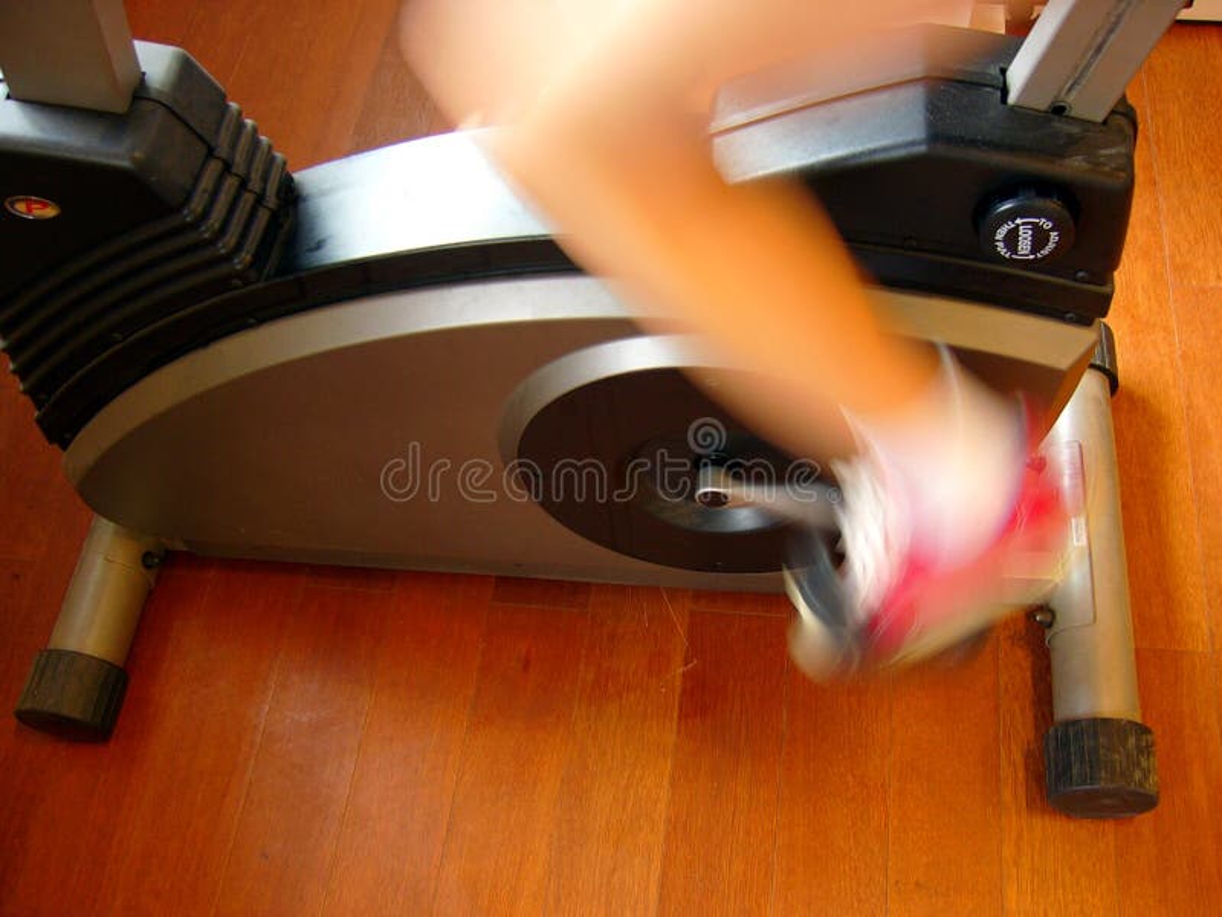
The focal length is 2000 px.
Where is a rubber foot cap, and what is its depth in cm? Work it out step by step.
Position in the image: (1100, 767)
Endpoints: (1044, 758), (1157, 777)
Apparent size = sqrt((1157 - 1044)^2 + (777 - 758)^2) = 115 px
Real size ≈ 8.5 cm
Depth = focal length * real size / apparent size = 2000 * 8.5 / 115 = 147.8 cm
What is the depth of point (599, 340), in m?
1.302
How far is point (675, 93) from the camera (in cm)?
126.7
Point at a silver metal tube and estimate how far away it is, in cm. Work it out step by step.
Position in the image: (1091, 569)
Endpoints: (1088, 370), (1097, 716)
Apparent size = sqrt((1097 - 1088)^2 + (716 - 370)^2) = 346 px
Real size ≈ 26.3 cm
Depth = focal length * real size / apparent size = 2000 * 26.3 / 346 = 152.0 cm
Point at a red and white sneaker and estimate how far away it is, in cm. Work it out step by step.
Position in the image: (914, 580)
Endpoints: (792, 631), (1066, 524)
Apparent size = sqrt((1066 - 792)^2 + (631 - 524)^2) = 294 px
Real size ≈ 20.8 cm
Depth = focal length * real size / apparent size = 2000 * 20.8 / 294 = 141.5 cm
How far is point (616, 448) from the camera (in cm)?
139.3
